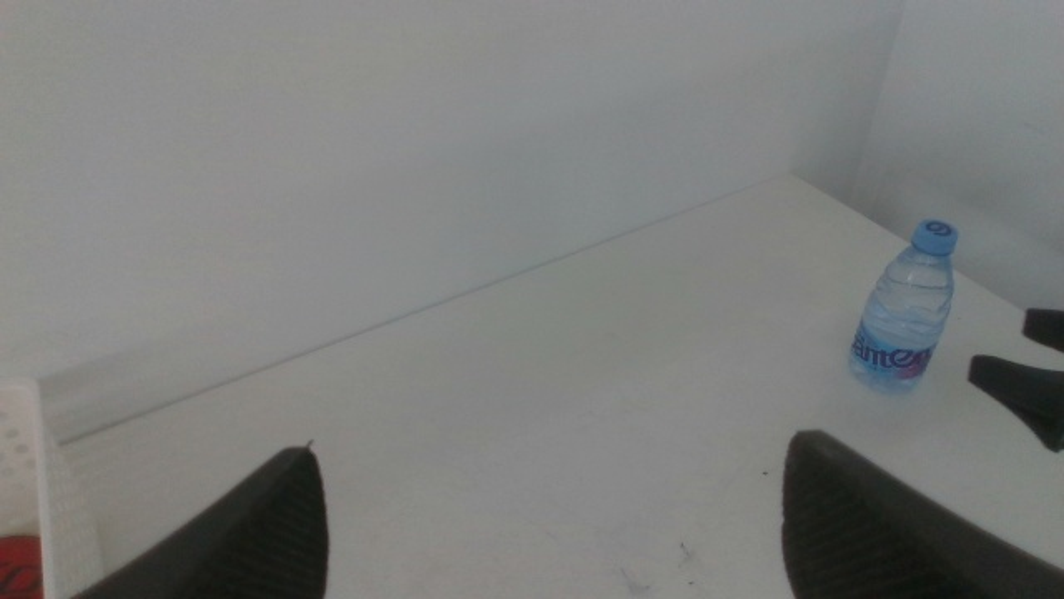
Q: The bottle at [906, 308], length end to end?
(A) 8 centimeters (B) 30 centimeters (C) 16 centimeters
A: (C)
Q: What distance separates the bottle at [906, 308] from the camera?
(A) 245 centimeters (B) 122 centimeters (C) 490 centimeters (D) 61 centimeters
A: (D)
